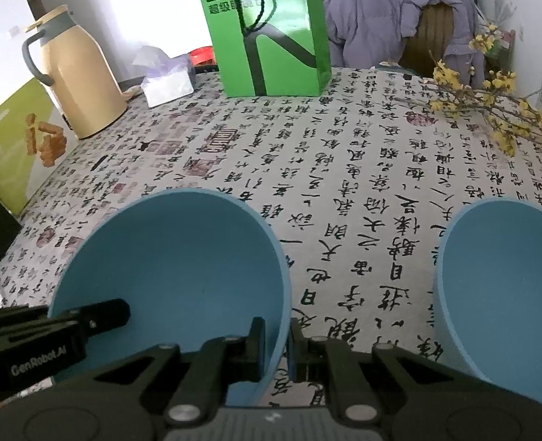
which farther the surface at (241, 171) vs the surface at (502, 265):
The surface at (241, 171).
Distance (the surface at (140, 356), the surface at (78, 405)):
1.2 inches.
the surface at (526, 205)/the surface at (78, 405) farther from lens:
The surface at (526, 205).
closest between the surface at (140, 356) and the surface at (445, 408):
The surface at (445, 408).
depth at the surface at (96, 35):
108.8 inches.
dist the surface at (241, 171) to the surface at (445, 408):
13.4 inches.
distance from the surface at (96, 35) to the surface at (502, 265):
167.0 inches.
